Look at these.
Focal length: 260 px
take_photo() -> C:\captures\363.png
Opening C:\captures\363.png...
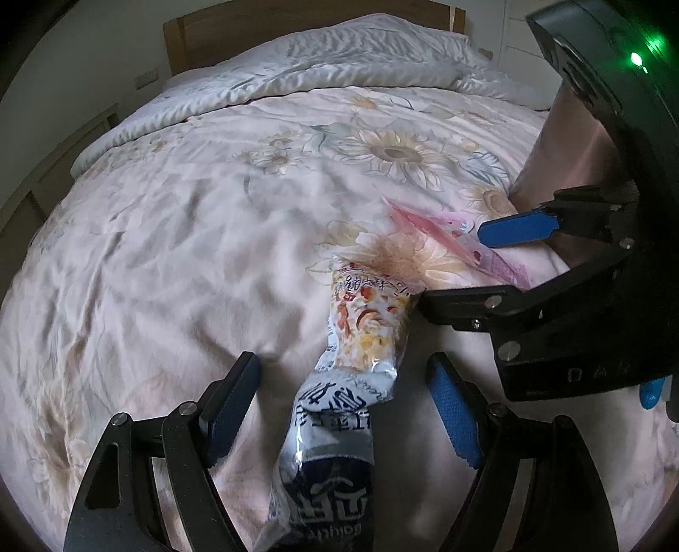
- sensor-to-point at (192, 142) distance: 29 cm
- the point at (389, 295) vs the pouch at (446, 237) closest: the point at (389, 295)
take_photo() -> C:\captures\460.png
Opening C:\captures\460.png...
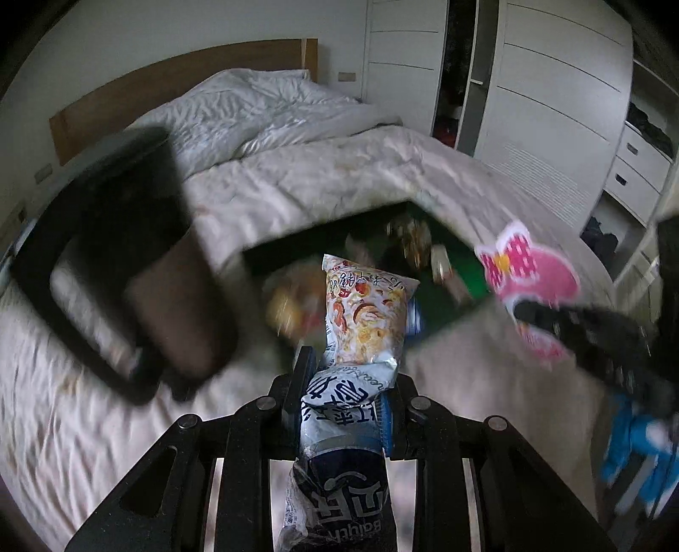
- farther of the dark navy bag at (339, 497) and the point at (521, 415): the point at (521, 415)
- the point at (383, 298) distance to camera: 10 cm
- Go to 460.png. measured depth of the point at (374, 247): 38 cm
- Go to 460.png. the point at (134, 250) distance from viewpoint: 12 cm
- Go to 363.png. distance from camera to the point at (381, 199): 18 cm
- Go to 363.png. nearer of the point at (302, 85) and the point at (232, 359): the point at (232, 359)
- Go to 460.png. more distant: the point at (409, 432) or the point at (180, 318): the point at (180, 318)
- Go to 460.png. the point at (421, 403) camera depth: 8 cm
